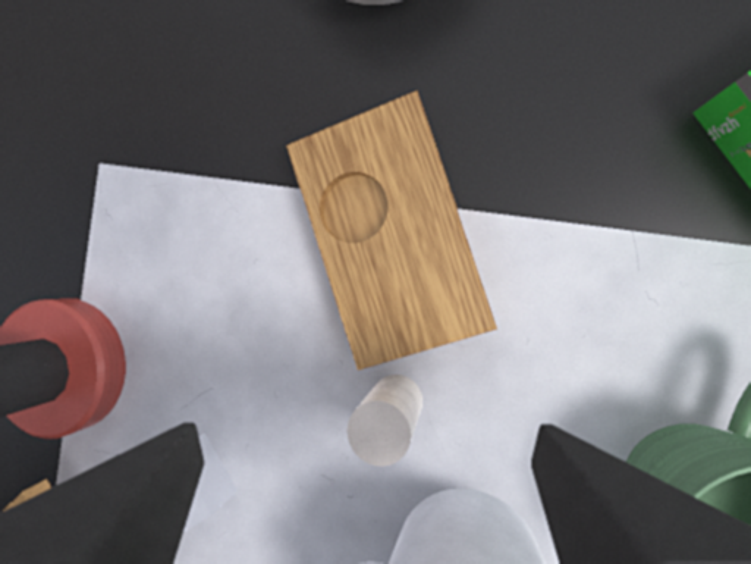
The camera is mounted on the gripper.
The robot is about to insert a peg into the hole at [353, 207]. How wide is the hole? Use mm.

38 mm

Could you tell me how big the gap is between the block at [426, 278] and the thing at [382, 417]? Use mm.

11 mm

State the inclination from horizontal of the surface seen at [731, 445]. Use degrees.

84°

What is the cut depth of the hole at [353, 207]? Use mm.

8 mm

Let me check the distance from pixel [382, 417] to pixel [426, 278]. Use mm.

72 mm

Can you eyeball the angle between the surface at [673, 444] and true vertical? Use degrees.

8°

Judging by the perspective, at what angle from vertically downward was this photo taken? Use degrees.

12°

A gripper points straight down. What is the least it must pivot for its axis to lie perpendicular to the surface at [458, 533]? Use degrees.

87°

